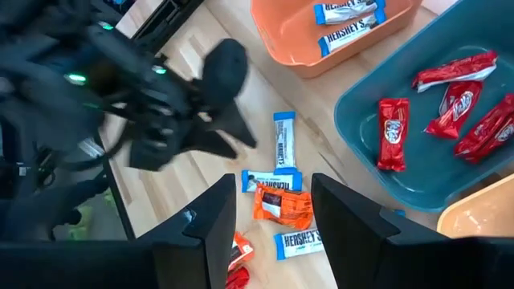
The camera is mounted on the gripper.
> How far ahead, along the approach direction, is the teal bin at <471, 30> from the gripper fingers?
21.4 cm
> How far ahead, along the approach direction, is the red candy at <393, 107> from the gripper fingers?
21.4 cm
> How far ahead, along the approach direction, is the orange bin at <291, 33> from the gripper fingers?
35.3 cm
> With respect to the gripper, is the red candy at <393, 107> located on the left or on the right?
right
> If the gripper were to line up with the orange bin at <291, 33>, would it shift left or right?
right
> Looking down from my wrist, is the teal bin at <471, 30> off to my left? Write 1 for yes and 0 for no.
0
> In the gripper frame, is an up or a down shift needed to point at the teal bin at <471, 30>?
up
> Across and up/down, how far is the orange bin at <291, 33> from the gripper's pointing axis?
right: 4.6 cm and up: 7.5 cm
